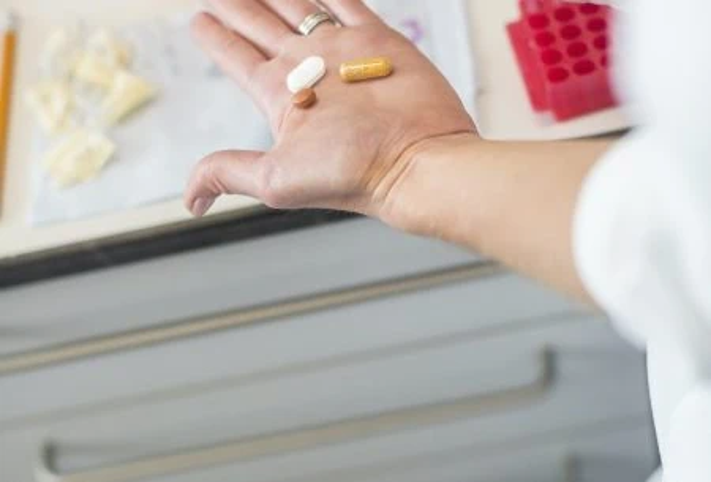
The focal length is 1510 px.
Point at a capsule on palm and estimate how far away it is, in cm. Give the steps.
Location: (365, 70)
Opposite edges: (342, 73), (392, 67)
Span in the image = sqrt((392 - 342)^2 + (73 - 67)^2) = 50 px
True span ≈ 2.1 cm
Distance from the camera = focal length * true span / span in the image = 1510 * 2.1 / 50 = 63.4 cm
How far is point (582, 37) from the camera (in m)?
0.699
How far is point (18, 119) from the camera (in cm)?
75.2
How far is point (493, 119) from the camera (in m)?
0.694
